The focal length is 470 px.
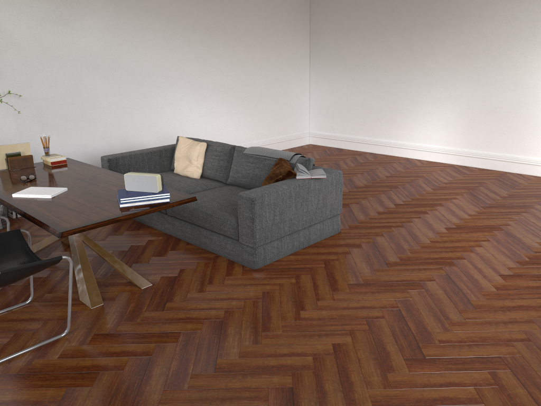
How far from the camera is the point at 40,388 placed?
2.60 metres

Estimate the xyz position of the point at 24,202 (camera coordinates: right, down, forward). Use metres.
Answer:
(-1.79, -0.08, 3.40)

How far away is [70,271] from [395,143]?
6544 millimetres

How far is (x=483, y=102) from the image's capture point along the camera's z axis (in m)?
7.09

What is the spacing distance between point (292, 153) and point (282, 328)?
6.89 feet

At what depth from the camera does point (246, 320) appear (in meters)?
3.23

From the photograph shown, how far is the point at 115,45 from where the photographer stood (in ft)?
20.8

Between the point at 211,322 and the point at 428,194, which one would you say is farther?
the point at 428,194

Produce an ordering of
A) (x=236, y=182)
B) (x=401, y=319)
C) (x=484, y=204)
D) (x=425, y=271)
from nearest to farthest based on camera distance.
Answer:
(x=401, y=319) < (x=425, y=271) < (x=236, y=182) < (x=484, y=204)

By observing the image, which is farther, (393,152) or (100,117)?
(393,152)

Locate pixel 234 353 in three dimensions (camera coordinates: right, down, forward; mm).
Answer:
(-222, 858, 2870)

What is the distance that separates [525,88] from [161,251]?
220 inches

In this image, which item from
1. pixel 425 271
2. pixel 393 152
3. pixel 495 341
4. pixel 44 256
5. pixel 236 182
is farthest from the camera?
pixel 393 152

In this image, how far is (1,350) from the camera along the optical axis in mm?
2952

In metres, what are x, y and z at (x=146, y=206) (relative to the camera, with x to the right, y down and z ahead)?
(-0.86, -0.05, 3.25)

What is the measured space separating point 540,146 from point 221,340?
5.85 meters

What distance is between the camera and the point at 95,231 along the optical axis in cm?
497

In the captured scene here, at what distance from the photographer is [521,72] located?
664 centimetres

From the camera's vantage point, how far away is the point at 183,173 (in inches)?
220

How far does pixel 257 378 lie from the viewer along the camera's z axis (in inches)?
104

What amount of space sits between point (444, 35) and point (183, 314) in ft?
20.4

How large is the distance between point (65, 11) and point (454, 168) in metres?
5.92

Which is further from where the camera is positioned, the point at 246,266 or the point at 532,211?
the point at 532,211
